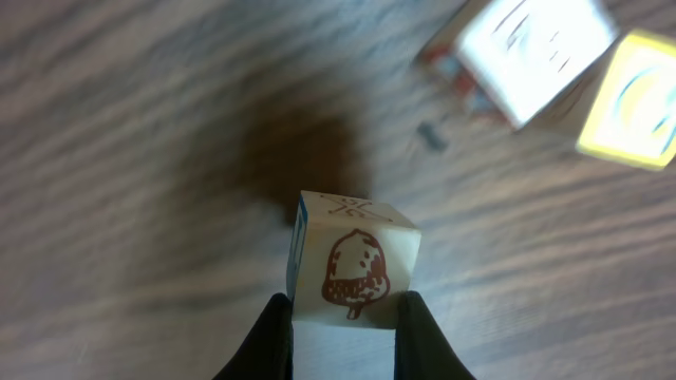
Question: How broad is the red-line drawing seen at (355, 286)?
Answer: roughly 1.9 cm

